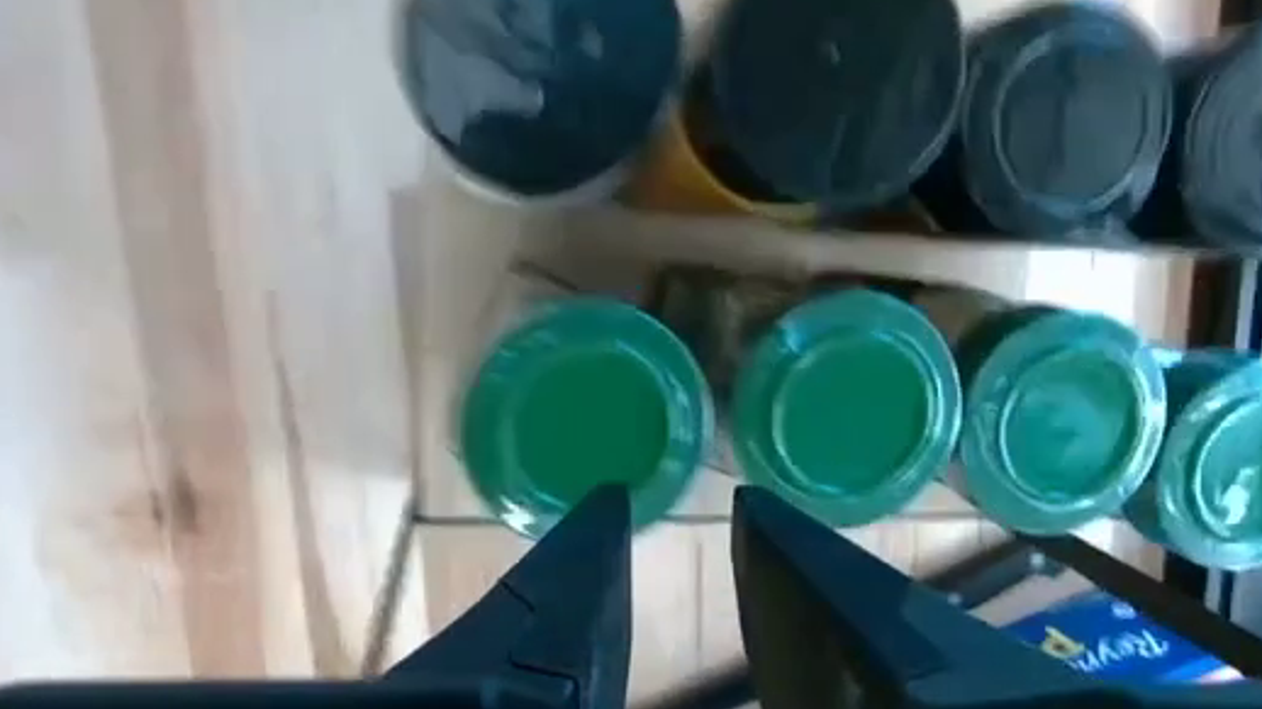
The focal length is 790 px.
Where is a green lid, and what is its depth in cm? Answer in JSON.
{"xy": [588, 400], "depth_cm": 13.0}
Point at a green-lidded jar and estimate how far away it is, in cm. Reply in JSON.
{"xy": [1238, 495], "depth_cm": 15.7}
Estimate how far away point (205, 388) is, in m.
0.27
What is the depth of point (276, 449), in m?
0.28
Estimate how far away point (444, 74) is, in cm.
11.7
